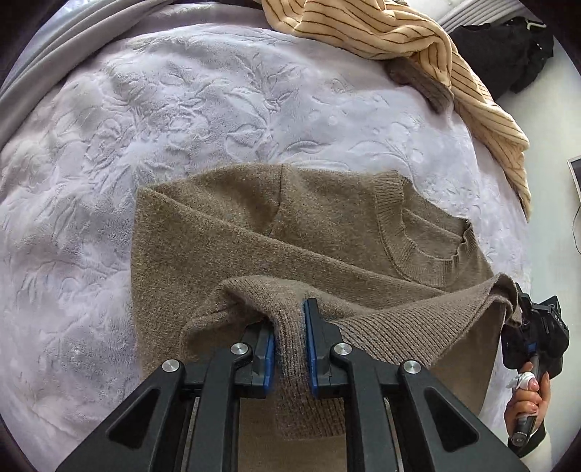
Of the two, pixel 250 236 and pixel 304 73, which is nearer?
pixel 250 236

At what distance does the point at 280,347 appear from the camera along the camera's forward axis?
0.281ft

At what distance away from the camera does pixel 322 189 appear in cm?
15.5

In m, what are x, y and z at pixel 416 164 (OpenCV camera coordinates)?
(0.133, -0.089, 0.200)

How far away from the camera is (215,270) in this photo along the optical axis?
0.128 metres

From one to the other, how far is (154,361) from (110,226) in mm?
96

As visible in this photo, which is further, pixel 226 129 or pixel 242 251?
pixel 226 129

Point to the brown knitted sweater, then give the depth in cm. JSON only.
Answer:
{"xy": [254, 232], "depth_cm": 13.7}

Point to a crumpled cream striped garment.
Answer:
[399,28]

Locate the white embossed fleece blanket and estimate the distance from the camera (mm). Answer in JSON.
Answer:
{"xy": [163, 101], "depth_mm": 140}

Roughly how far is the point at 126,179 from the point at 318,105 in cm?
17.9

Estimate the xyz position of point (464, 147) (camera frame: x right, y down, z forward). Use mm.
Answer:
(282, -163, 258)

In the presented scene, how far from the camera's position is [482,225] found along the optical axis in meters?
0.262

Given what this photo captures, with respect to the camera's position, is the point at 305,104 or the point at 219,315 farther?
the point at 305,104

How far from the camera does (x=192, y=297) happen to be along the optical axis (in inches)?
4.80

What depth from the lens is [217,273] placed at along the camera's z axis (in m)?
0.128

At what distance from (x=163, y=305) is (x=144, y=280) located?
1.9 centimetres

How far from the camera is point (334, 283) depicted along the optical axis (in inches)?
6.09

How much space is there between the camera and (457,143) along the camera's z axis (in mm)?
256

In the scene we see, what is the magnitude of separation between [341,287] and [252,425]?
11.6 cm
